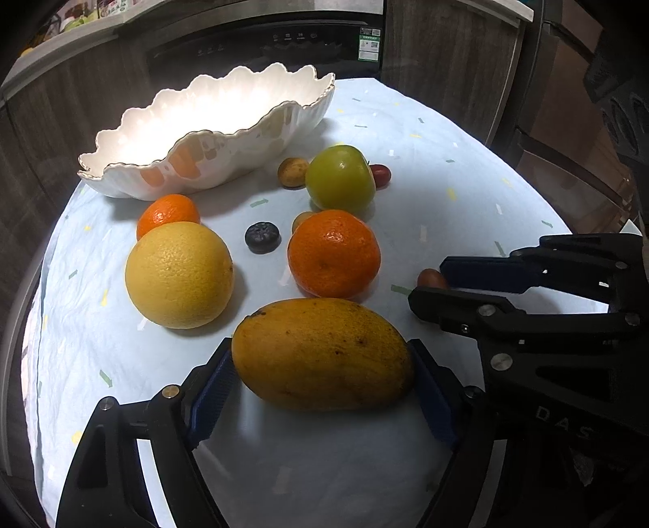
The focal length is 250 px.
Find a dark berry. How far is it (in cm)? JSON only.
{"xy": [262, 237], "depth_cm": 14.7}
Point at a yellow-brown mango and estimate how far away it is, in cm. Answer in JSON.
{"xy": [325, 352], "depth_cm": 8.4}
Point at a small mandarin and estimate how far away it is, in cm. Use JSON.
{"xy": [168, 210], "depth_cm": 12.6}
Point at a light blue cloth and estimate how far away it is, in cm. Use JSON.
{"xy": [426, 134], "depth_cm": 24.7}
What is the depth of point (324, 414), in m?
0.099
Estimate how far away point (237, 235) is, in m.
0.161
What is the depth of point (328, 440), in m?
0.092
